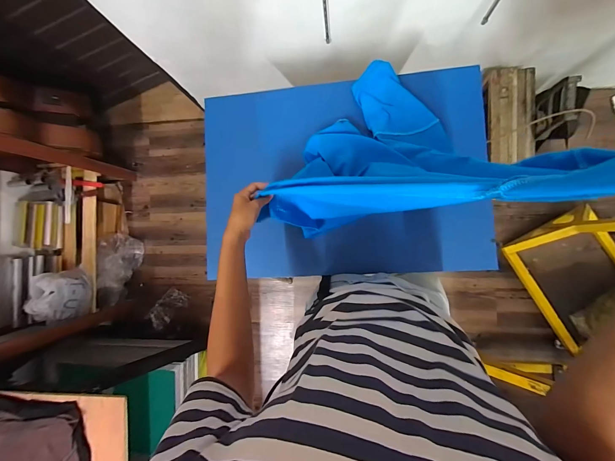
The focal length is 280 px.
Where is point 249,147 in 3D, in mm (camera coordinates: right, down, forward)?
(-159, -229, 764)

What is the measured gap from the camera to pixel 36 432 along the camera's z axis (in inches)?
28.41

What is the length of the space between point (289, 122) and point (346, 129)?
173 mm

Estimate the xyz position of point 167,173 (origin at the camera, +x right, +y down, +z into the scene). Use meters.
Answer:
(-0.805, -0.329, 1.601)

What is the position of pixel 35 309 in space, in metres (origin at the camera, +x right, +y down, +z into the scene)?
(-1.123, 0.329, 1.149)

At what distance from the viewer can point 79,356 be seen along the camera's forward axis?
1.308 meters

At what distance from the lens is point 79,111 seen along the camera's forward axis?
1298mm

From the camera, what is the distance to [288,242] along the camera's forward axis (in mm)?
696

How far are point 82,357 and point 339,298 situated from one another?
1466 millimetres

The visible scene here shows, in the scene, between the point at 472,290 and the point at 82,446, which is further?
the point at 472,290

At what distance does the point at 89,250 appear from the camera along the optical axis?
1.357 metres

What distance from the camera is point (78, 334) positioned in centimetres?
141.2

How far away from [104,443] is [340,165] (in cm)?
96.6

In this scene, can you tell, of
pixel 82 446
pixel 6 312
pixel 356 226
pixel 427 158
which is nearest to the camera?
pixel 427 158

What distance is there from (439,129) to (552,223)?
3.367 ft

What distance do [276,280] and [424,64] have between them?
1157 mm

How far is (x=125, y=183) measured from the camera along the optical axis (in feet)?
5.401

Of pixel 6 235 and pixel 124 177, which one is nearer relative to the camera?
pixel 6 235

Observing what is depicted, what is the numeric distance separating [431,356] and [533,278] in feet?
4.114

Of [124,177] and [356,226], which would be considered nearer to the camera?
[356,226]

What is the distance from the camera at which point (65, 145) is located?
125.5 centimetres

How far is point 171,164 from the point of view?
1599 mm

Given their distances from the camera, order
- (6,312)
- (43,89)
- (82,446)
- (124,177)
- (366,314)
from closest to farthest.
(366,314) < (82,446) < (43,89) < (6,312) < (124,177)
